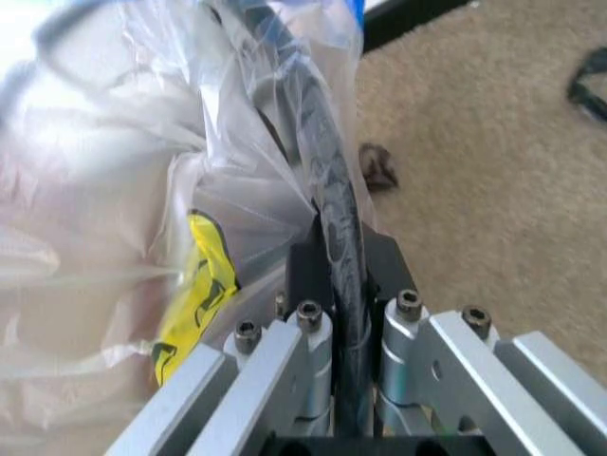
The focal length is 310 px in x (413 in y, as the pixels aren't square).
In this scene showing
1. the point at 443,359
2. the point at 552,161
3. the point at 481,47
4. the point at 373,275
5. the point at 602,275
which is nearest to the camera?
the point at 443,359

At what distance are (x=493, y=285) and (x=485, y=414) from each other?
308 millimetres

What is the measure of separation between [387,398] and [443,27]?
42.2cm

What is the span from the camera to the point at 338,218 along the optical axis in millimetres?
97

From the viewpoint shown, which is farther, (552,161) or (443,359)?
(552,161)

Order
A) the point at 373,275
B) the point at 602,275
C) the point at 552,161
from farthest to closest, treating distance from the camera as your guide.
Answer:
1. the point at 552,161
2. the point at 602,275
3. the point at 373,275

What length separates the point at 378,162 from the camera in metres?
0.41

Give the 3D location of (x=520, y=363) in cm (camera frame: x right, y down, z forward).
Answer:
(5.2, 2.4, 7.2)

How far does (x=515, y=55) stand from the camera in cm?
35.3

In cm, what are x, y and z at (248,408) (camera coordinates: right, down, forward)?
(-1.0, 2.6, 6.0)

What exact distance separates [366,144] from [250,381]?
15.27 inches

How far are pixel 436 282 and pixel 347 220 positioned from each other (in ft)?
0.95

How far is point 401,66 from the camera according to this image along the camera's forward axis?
42.0cm

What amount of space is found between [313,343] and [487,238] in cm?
32.0

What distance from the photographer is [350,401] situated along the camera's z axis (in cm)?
9.7

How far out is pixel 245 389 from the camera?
63mm

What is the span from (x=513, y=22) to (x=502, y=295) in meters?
0.24

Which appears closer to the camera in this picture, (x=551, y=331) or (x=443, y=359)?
(x=443, y=359)

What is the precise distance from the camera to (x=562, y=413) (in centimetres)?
6.3

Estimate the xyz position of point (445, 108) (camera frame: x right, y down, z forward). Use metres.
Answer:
(0.182, -0.114, 0.382)

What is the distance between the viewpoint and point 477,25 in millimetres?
380

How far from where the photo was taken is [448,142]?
37.2 centimetres
